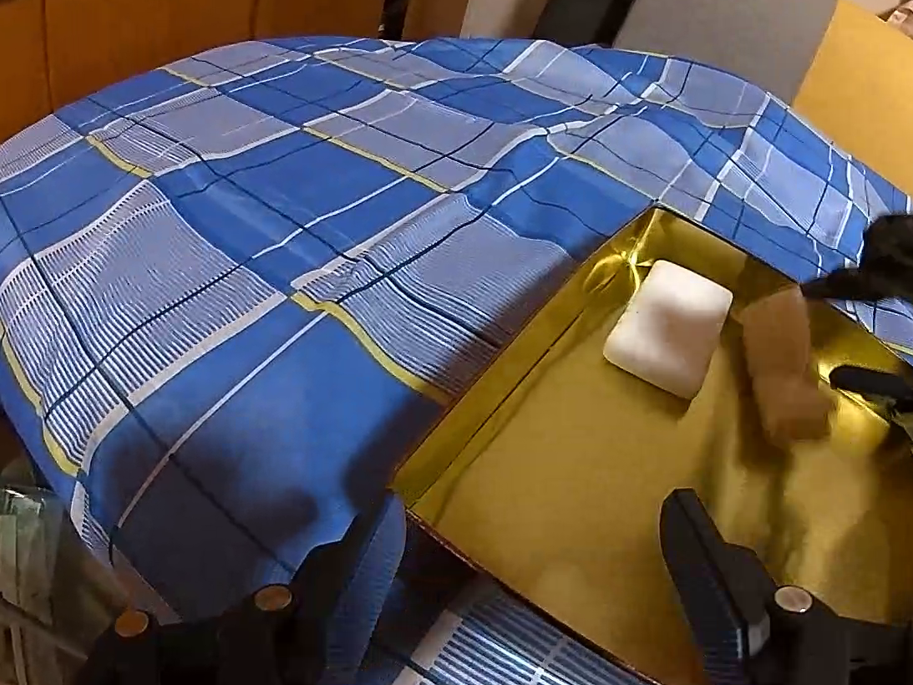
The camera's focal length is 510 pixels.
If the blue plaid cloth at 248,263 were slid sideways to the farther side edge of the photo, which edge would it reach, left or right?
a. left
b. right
b. right
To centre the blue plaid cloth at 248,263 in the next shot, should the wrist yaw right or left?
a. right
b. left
b. left
